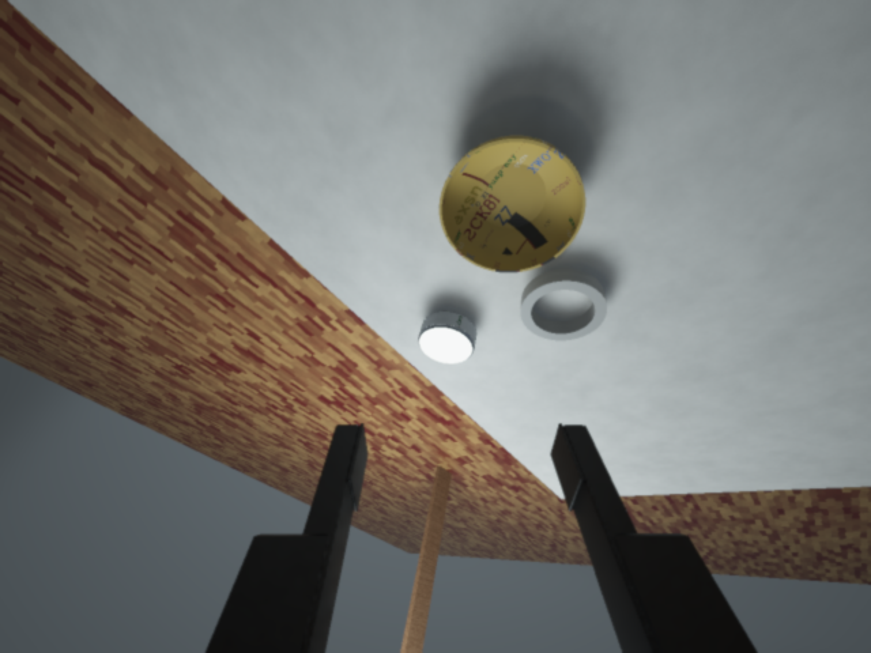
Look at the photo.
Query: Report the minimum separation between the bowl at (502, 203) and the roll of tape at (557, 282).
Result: roughly 4.0 centimeters
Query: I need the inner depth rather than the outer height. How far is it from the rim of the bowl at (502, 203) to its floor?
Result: roughly 3.7 centimeters
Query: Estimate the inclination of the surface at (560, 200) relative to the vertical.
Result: roughly 57°
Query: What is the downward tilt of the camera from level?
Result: roughly 42°
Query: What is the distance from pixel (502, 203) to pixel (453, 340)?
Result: roughly 20.3 centimeters
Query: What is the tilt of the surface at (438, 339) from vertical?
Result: roughly 90°
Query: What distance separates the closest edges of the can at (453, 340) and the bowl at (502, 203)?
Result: roughly 11.6 centimeters
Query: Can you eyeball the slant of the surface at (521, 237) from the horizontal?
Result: roughly 30°
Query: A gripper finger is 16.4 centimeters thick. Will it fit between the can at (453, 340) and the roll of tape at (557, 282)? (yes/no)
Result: no
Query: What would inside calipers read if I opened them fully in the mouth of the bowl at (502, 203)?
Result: roughly 13.3 centimeters
